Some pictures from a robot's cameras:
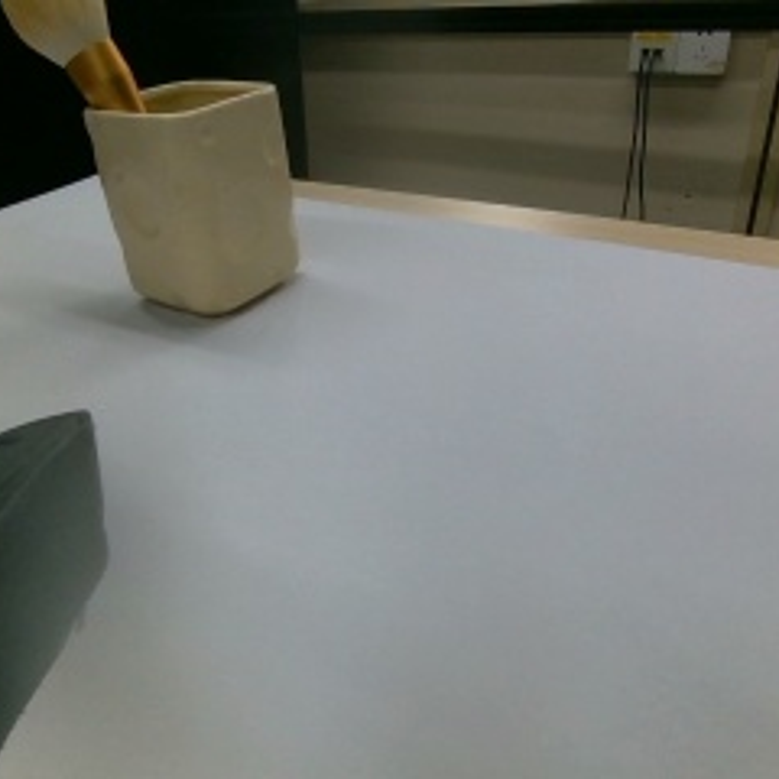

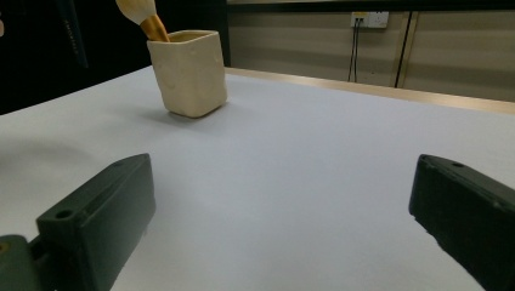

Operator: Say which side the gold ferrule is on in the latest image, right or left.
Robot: left
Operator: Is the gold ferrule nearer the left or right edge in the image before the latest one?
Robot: left
